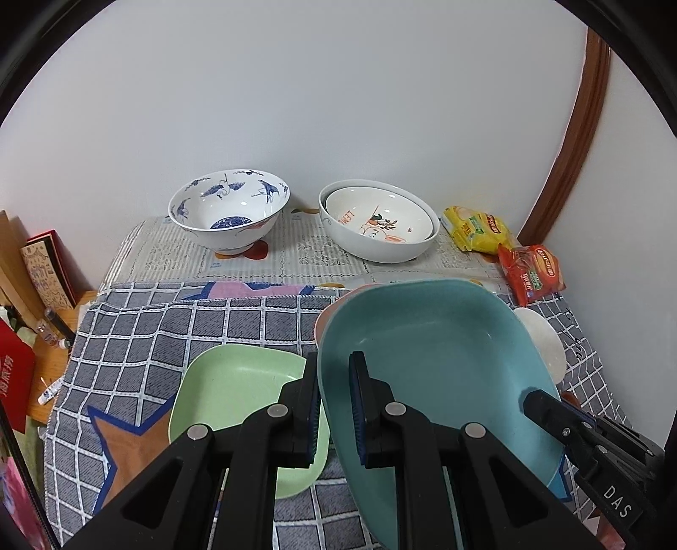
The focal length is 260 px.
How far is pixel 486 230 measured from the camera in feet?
1.480

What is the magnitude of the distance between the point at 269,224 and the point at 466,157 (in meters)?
0.427

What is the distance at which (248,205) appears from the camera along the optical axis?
1.337 ft

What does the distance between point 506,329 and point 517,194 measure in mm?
596

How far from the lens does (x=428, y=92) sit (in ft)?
1.106

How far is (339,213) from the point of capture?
432mm

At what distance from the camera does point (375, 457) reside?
0.216 feet

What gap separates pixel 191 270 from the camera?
1.098ft

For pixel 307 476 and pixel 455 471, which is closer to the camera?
pixel 455 471

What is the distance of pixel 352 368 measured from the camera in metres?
0.107

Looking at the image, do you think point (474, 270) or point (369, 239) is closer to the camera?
point (369, 239)

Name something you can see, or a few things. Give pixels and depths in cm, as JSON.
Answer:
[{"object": "checked cloth", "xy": [169, 330], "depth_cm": 25.1}, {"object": "green plate", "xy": [237, 385], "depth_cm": 23.5}, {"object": "blue-and-white bowl", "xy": [228, 211], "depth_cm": 40.0}]

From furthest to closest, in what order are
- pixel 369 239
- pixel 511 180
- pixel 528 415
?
pixel 511 180 > pixel 369 239 > pixel 528 415

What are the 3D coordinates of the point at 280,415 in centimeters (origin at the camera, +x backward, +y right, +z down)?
(-7.5, -1.7, 3.9)

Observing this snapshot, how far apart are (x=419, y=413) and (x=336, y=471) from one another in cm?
16.7

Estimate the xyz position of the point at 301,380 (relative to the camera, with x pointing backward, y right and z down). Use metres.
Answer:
(-0.097, -0.013, 0.033)

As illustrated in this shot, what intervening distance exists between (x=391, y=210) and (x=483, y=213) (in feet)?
0.705

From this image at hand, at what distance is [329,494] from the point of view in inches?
6.99
